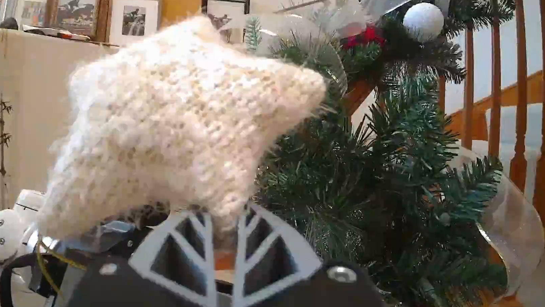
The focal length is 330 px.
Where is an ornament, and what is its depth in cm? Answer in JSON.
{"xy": [422, 19], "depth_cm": 53.2}
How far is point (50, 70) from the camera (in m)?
1.389
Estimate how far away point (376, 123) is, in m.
0.321
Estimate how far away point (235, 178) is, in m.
0.113
